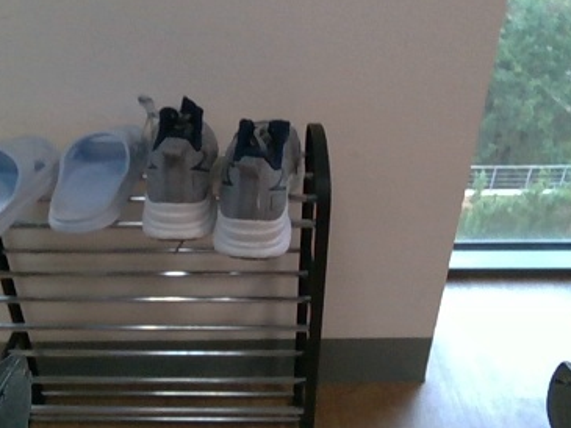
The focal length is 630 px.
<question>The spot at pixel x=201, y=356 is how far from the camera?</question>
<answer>101.6 cm from the camera.</answer>
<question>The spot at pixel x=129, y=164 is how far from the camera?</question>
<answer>68.7 cm from the camera.</answer>
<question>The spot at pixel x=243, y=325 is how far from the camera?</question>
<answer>101.1 cm from the camera.</answer>
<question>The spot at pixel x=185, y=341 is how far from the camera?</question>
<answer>101.7 cm from the camera.</answer>
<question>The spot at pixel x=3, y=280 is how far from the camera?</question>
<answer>80.9 cm from the camera.</answer>
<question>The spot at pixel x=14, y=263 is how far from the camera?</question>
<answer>91.6 cm from the camera.</answer>
